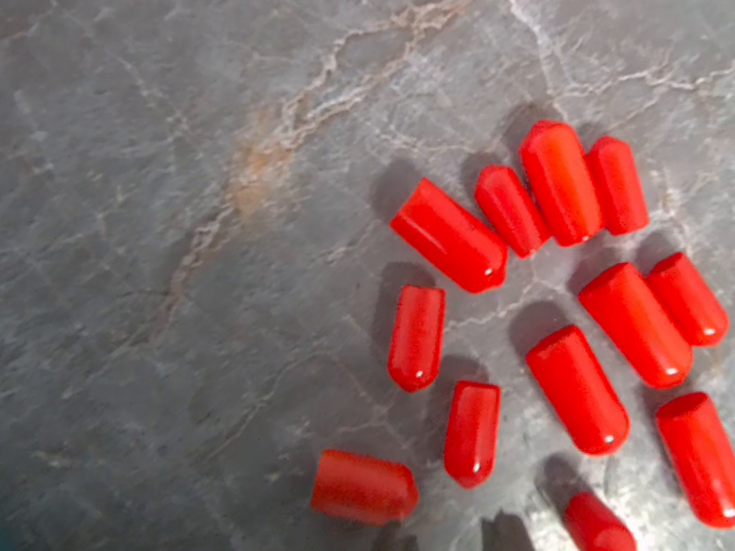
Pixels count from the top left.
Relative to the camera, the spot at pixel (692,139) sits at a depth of 11.5cm.
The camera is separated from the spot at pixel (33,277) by 11.7cm.
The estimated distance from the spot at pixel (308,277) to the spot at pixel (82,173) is 4.6cm.
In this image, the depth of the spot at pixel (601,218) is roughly 11.2cm.
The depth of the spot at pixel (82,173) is 11.7cm.
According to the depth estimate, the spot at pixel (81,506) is 11.9cm from the camera.
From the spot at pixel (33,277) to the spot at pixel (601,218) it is 10.8cm.
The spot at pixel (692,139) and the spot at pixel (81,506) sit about 13.7cm from each other.
